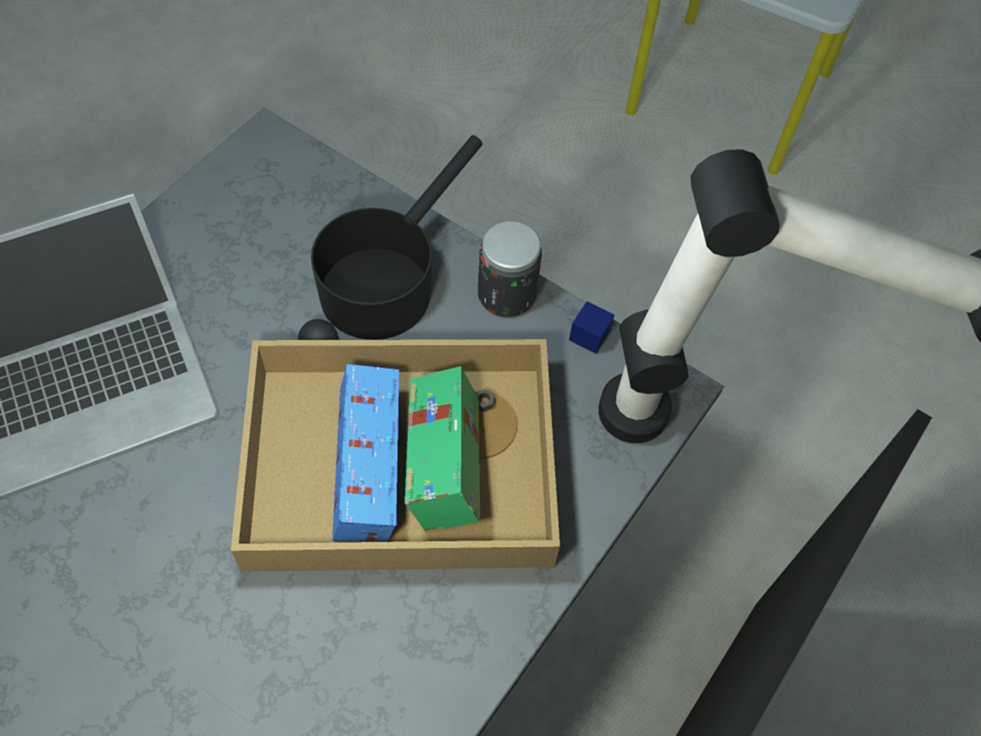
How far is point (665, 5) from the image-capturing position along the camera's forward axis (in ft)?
9.165

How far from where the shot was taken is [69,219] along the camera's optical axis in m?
1.373

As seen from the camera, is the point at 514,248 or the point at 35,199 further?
the point at 35,199

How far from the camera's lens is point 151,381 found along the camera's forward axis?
1.439m

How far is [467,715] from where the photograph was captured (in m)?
1.240

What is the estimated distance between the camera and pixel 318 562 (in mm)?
1298

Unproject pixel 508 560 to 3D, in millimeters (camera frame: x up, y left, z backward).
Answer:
(-244, -22, -1312)

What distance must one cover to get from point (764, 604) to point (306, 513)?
0.809m

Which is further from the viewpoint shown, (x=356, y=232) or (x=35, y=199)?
(x=35, y=199)

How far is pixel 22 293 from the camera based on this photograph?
140.1 centimetres

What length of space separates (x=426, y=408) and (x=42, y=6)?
199.4 cm

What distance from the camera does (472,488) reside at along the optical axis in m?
1.297

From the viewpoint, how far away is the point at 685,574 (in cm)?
197.9

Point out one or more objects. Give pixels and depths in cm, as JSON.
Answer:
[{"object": "box", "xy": [443, 451], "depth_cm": 129.4}]

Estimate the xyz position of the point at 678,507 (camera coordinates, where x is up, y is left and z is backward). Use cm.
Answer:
(-27.5, -37.1, -204.9)

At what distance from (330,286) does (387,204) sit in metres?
0.179

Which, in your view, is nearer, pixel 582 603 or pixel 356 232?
pixel 356 232

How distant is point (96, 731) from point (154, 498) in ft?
0.971
